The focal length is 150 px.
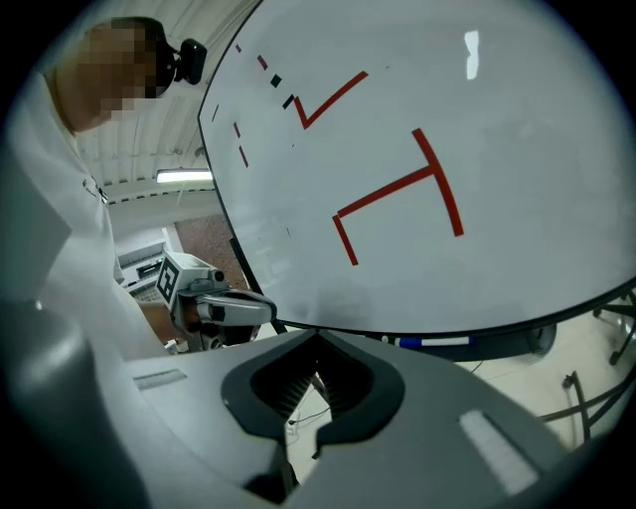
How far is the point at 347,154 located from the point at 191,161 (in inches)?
97.52

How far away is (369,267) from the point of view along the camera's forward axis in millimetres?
211

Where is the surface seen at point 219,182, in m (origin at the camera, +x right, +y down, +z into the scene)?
(-0.321, -0.231, 0.406)

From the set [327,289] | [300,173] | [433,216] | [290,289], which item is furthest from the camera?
[290,289]

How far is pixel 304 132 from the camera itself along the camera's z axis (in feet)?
0.625

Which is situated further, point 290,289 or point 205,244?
point 205,244

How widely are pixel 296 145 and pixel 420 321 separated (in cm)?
33.2

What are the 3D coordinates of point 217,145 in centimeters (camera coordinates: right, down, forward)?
(-31.3, -33.5, 35.1)

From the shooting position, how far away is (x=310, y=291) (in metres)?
0.312

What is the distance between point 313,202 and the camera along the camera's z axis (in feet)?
0.750

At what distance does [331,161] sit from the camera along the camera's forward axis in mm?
186

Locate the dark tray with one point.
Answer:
(516,344)

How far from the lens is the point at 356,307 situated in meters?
0.252

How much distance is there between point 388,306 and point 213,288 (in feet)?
0.895

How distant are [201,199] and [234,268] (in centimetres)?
181.4

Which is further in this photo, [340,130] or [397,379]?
[340,130]

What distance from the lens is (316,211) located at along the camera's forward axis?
0.231 m

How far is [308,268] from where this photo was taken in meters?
0.290
